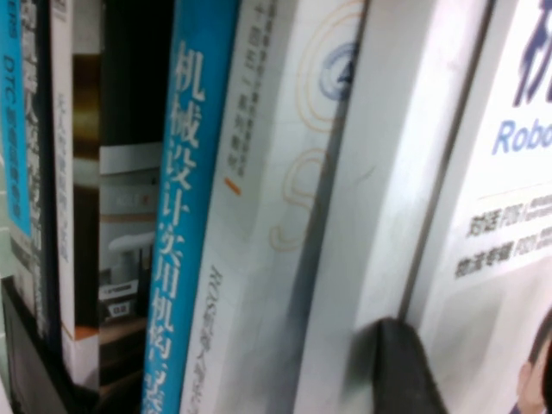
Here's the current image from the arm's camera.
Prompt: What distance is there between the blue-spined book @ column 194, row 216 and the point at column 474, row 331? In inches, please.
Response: Approximately 2.9 in.

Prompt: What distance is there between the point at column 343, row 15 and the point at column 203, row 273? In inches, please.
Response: Approximately 2.3 in.

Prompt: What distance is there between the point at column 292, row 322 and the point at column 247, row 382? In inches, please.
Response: Approximately 0.7 in.

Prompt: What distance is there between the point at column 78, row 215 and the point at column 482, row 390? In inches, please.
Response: Approximately 5.1 in.

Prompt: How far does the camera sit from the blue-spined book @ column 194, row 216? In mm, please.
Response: Approximately 110 mm.

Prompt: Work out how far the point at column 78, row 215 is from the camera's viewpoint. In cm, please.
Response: Approximately 16.5 cm.

